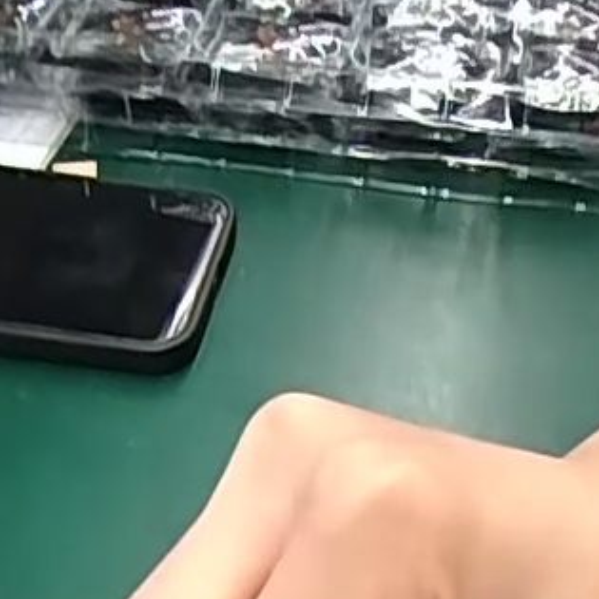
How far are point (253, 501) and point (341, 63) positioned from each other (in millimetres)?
232

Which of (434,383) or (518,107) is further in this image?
(518,107)

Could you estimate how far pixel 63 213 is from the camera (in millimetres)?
349

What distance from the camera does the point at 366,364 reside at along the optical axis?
31.0 cm

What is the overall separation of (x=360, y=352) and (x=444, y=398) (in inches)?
1.11

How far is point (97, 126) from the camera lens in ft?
1.297

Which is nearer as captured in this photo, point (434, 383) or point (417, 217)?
point (434, 383)

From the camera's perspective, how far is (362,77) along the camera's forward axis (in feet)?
1.207

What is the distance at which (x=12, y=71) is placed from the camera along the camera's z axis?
39.3cm

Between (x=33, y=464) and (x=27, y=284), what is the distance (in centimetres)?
6.3

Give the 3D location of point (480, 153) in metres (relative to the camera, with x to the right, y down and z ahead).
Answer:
(0.061, -0.049, 0.367)

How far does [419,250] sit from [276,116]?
0.069 m

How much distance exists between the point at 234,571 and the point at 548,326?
0.584 ft

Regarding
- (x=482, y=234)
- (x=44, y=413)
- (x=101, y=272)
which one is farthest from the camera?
(x=482, y=234)

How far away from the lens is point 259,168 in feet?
1.264

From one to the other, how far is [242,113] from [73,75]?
6.3 centimetres

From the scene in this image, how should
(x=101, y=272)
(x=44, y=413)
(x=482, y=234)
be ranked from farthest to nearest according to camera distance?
(x=482, y=234)
(x=101, y=272)
(x=44, y=413)

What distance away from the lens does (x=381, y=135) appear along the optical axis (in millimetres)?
374

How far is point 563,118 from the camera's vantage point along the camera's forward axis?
35.9 centimetres

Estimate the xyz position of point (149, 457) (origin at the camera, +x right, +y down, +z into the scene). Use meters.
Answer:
(-0.040, 0.042, 0.283)

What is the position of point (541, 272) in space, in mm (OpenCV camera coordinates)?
(78, -8, 346)

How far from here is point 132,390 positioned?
0.299m

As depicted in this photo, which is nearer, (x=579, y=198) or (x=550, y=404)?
(x=550, y=404)
